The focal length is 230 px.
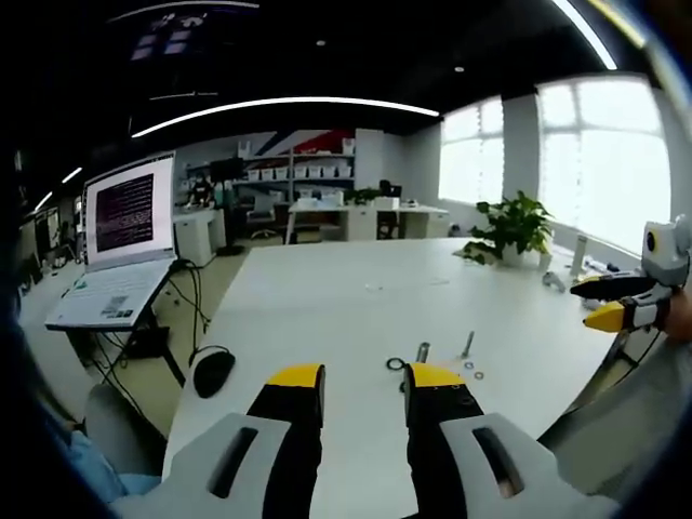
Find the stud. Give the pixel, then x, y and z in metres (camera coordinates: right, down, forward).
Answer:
(422,353), at (0.099, 0.146, 0.347)

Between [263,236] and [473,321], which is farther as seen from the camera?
[263,236]

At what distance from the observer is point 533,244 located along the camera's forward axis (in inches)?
33.57

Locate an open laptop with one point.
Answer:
(119, 243)

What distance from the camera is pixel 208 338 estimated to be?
413mm

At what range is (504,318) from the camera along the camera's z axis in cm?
52.3

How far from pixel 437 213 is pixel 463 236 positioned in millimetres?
769

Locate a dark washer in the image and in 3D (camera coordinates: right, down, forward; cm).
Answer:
(395, 364), at (6.1, 18.7, 39.1)

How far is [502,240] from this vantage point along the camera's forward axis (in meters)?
0.87

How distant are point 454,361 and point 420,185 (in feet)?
16.69

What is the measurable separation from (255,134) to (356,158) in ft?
8.49

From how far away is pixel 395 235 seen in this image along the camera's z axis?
4.42 m

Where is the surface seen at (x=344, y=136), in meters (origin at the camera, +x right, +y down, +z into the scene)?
(-0.437, -3.145, 5.045)

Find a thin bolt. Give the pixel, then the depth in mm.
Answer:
[468, 345], 390 mm

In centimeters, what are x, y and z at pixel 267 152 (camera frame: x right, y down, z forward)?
(-226.2, -265.4, 469.2)

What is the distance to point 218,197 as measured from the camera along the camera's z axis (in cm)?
321.1

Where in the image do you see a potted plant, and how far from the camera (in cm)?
(508, 229), 83.4 cm

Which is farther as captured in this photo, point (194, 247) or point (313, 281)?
point (194, 247)

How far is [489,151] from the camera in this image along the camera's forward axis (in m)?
2.78

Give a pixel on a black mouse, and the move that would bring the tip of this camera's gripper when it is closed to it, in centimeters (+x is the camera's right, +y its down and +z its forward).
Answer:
(213, 373), offset (-25.7, 14.1, 17.9)

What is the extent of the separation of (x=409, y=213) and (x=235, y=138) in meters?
4.51

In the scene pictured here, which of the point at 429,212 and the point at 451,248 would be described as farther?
the point at 429,212

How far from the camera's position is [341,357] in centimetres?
41.0
